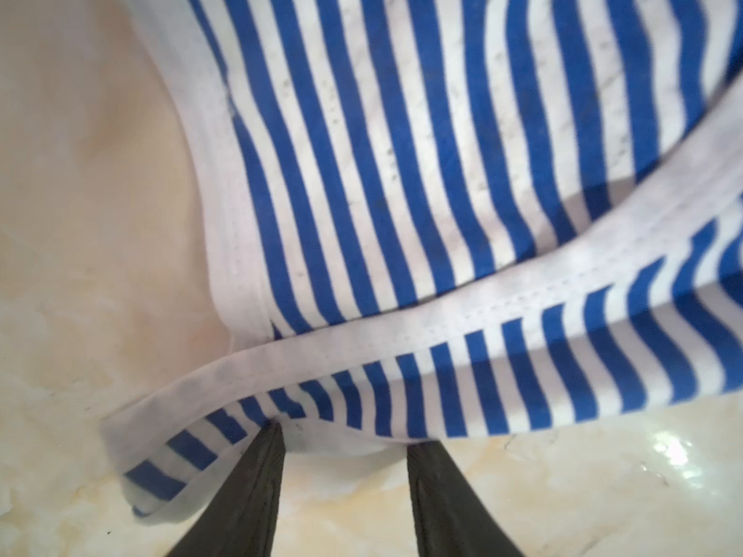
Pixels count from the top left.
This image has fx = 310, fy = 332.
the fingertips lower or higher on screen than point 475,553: Higher.
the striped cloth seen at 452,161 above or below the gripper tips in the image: Above.
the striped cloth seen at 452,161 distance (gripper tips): 81 mm.
